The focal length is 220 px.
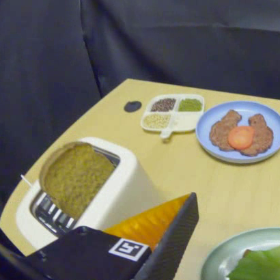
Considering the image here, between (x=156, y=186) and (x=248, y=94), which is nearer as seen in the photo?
(x=156, y=186)

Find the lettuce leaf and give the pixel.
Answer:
(278, 276)

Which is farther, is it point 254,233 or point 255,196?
point 255,196

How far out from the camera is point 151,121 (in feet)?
1.829

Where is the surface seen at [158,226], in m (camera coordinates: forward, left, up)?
(0.113, -0.004, -0.053)

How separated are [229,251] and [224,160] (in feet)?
0.723

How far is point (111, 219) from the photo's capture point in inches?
8.82

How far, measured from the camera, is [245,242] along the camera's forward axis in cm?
27.3

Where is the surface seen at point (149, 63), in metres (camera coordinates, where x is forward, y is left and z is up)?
(0.801, -0.019, 0.325)

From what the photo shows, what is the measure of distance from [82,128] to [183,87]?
0.351 m

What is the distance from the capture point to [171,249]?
3.97 inches

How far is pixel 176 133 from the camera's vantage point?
0.524 meters

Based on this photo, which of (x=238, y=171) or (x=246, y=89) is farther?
(x=246, y=89)

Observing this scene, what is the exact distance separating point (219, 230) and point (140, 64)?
2.379 ft

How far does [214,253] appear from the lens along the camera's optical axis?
0.889ft

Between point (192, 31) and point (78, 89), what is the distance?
567 mm

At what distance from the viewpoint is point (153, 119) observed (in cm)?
55.9

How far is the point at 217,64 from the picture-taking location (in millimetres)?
665
